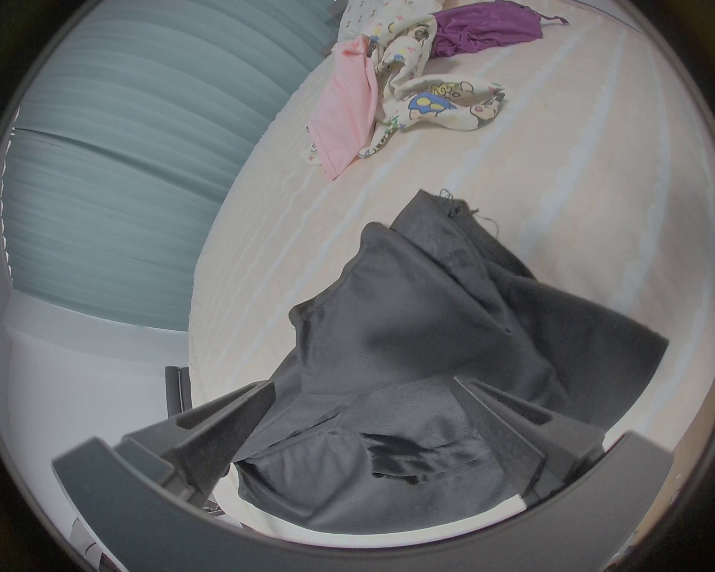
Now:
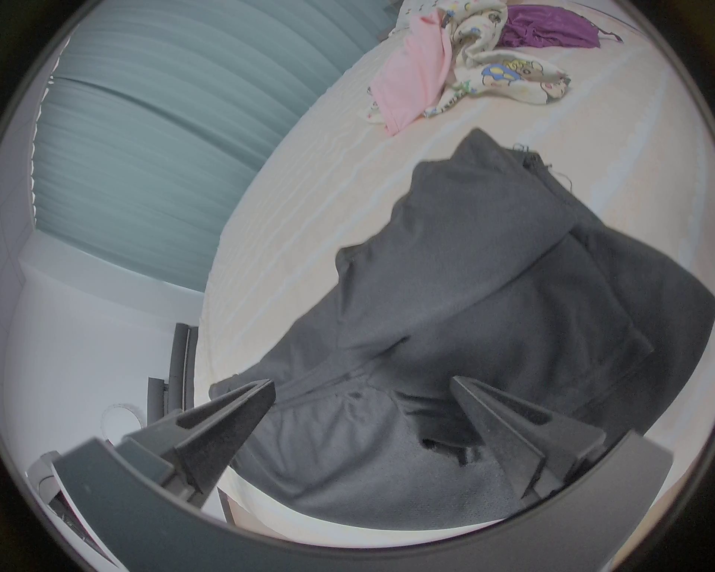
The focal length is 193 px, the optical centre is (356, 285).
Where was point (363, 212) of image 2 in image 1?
[315, 266]
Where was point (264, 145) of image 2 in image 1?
[224, 176]
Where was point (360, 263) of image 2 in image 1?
[314, 322]
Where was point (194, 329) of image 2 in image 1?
[185, 370]
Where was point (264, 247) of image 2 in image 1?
[236, 294]
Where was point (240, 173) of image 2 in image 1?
[203, 207]
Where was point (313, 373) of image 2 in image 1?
[297, 418]
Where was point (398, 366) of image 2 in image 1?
[358, 410]
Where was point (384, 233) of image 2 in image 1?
[331, 298]
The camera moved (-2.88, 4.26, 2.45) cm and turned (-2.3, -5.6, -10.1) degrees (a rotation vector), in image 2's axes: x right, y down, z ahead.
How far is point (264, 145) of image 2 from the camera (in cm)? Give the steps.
Same point in image 1: (224, 176)
Lens distortion: too large to triangulate
Depth ≈ 111.3 cm
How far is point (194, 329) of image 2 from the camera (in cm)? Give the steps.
Same point in image 1: (185, 370)
Lens distortion: too large to triangulate
Depth ≈ 172.0 cm
